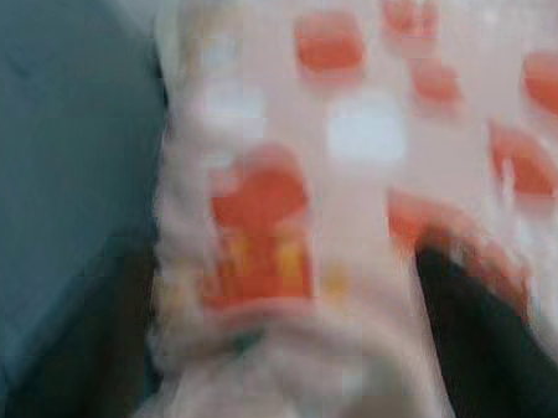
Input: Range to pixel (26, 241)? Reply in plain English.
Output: Estimated at 0.225 m.
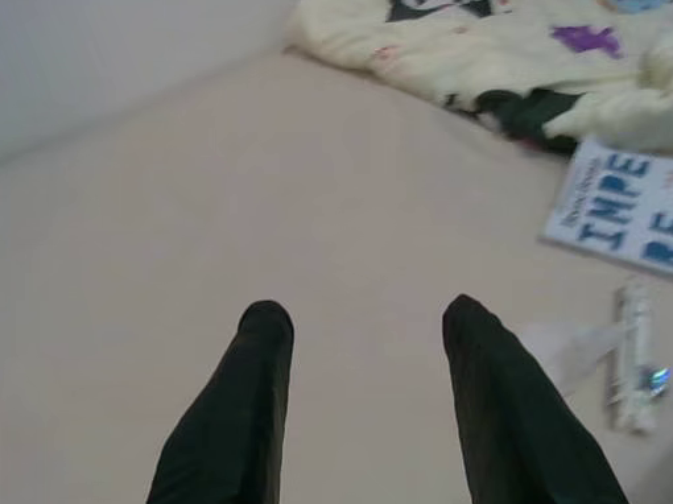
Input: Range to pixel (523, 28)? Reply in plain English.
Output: Estimated at 0.814 m.
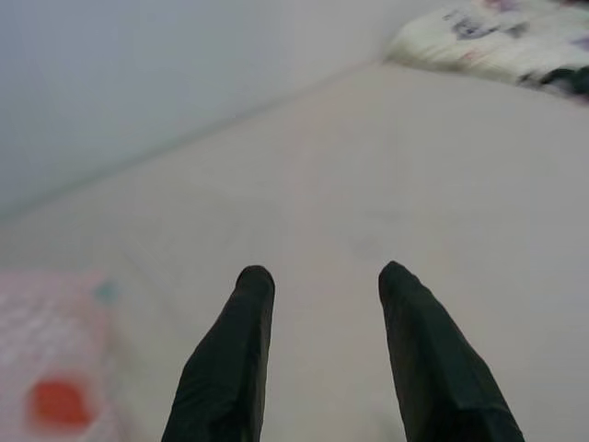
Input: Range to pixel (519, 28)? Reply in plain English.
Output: Estimated at 1.046 m.
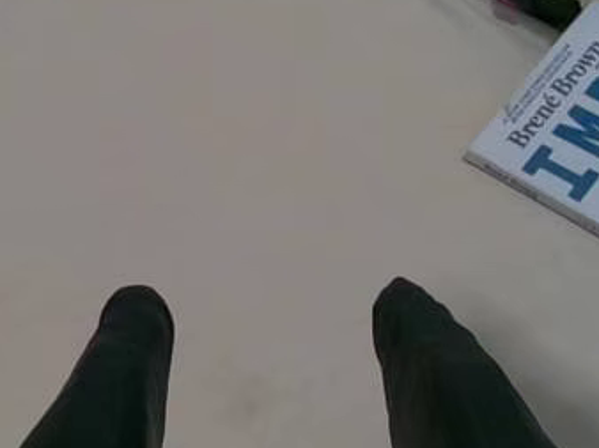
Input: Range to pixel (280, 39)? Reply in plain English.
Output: Estimated at 0.541 m.
